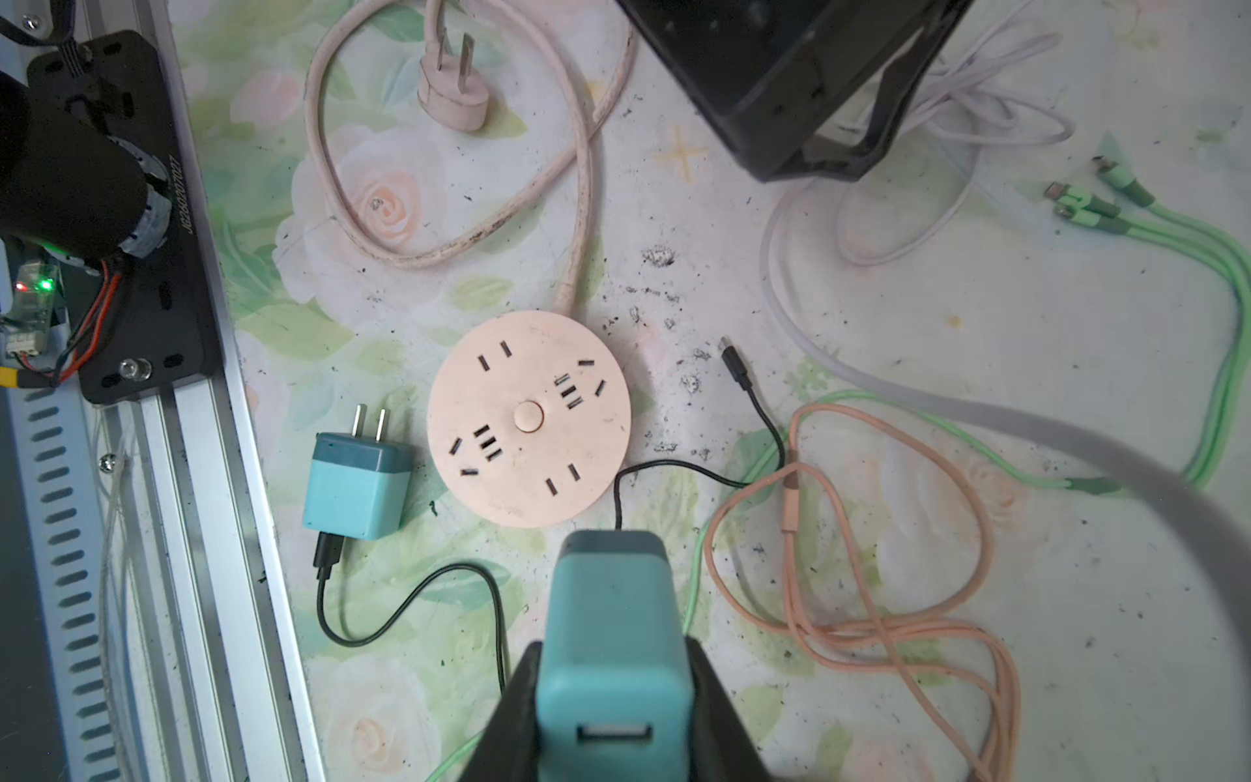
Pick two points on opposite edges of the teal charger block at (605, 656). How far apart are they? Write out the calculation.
True span ≈ 2.5 cm
Edge pixels: (541, 656), (687, 656)
Apparent span = 687 − 541 = 146 px
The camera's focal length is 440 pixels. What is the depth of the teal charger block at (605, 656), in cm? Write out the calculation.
Distance from the camera = focal length × true span ÷ apparent span = 440 × 2.5 ÷ 146 = 7.5 cm
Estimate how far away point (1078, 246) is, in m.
0.249
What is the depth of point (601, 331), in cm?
24.7
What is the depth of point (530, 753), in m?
0.068
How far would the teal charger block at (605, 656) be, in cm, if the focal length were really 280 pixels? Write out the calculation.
Distance from the camera = focal length × true span ÷ apparent span = 280 × 2.5 ÷ 146 = 4.8 cm
